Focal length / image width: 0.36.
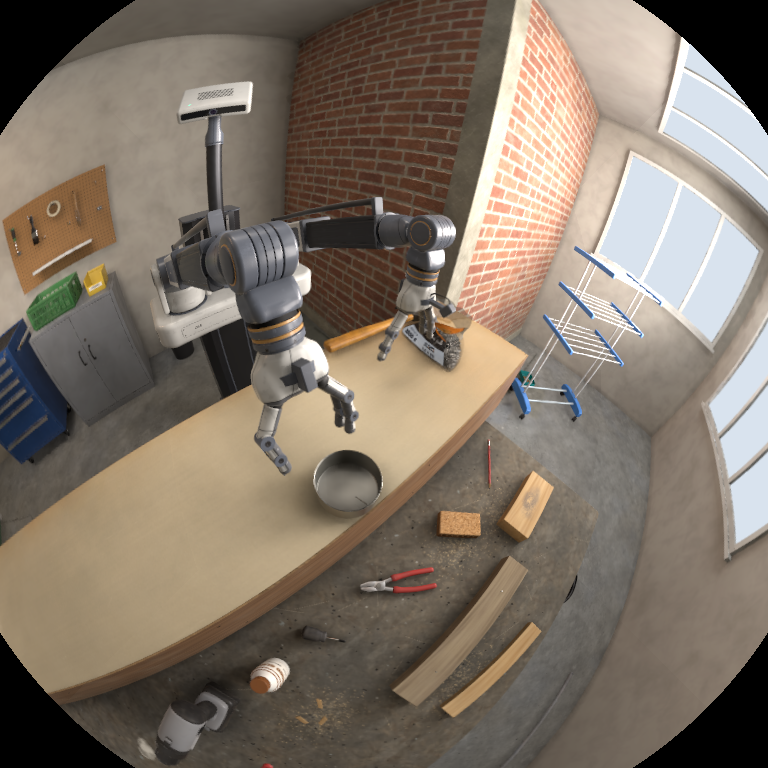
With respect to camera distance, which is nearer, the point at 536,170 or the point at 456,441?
the point at 456,441

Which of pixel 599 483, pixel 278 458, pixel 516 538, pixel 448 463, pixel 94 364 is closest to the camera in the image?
pixel 278 458

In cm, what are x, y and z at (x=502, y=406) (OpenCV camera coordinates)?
(95.7, 18.2, 208.4)

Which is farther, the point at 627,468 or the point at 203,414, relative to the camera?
the point at 627,468

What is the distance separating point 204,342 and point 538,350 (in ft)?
10.18

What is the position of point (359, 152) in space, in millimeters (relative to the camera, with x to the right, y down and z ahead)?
(-145, -1371, 1226)

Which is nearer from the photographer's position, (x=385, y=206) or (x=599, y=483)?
(x=385, y=206)

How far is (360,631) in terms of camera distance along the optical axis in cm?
42.1

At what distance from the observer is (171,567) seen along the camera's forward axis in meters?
0.26

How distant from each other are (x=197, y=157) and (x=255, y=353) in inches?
67.74

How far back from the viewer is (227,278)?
220 mm

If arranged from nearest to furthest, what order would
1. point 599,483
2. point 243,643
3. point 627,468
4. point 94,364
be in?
point 243,643 < point 94,364 < point 599,483 < point 627,468

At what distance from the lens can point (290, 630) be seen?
0.40 m

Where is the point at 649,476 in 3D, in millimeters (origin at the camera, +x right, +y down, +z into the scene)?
(2604, 907, 1697)

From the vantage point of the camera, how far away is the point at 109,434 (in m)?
1.31

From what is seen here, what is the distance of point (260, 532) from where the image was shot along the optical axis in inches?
13.49

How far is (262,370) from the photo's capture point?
264 millimetres

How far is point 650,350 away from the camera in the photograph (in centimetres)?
183.0

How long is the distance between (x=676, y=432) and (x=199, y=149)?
15.824ft

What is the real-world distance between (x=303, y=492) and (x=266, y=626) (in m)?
0.37

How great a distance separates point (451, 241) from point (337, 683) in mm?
903

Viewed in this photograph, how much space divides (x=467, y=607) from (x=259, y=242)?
29.61 inches

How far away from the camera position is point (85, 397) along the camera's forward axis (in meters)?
1.18
